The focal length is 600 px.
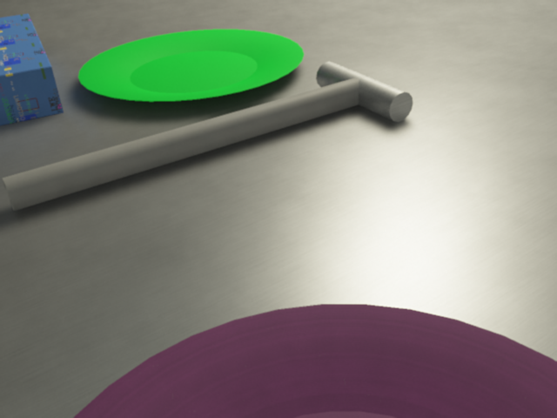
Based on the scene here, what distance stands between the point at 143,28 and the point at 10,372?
0.655 metres

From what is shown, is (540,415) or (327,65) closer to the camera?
(540,415)

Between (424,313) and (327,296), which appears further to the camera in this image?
(327,296)

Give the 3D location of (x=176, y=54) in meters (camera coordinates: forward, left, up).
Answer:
(0.724, 0.123, 0.186)

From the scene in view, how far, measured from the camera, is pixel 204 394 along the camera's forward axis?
10.37 inches

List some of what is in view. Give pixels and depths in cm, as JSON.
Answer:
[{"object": "plate", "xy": [191, 64], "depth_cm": 68.6}, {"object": "hammer", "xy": [208, 135], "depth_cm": 48.1}]

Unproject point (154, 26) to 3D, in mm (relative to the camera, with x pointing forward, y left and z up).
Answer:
(860, 177, 261)

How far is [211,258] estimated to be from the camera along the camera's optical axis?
37.0 centimetres

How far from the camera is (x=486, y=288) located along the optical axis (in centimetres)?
33.0

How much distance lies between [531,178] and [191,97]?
30.5 centimetres

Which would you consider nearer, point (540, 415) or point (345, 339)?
point (540, 415)

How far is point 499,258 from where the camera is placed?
0.353m

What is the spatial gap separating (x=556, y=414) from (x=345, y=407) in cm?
8.5

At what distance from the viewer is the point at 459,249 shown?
0.362 metres

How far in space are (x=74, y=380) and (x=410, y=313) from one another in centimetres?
16.5

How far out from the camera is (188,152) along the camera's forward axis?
478 millimetres

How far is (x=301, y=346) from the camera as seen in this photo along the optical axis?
282 millimetres

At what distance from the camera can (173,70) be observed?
0.671 metres
